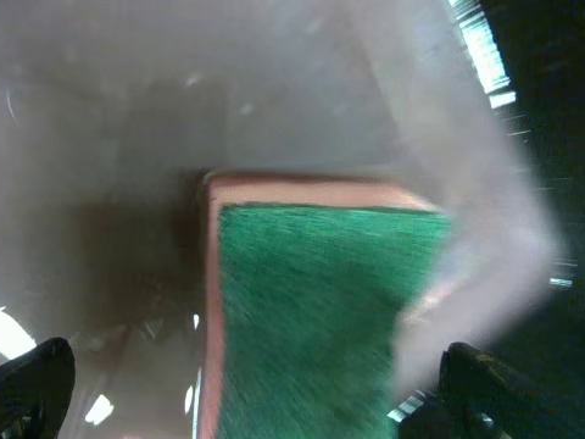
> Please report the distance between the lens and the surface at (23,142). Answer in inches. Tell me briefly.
The depth of the surface at (23,142) is 3.6 in.
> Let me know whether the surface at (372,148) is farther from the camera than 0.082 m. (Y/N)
Y
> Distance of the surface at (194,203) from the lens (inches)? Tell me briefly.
The distance from the camera to the surface at (194,203) is 4.2 in.
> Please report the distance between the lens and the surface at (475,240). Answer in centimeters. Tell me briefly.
The surface at (475,240) lies at roughly 13.6 cm from the camera.
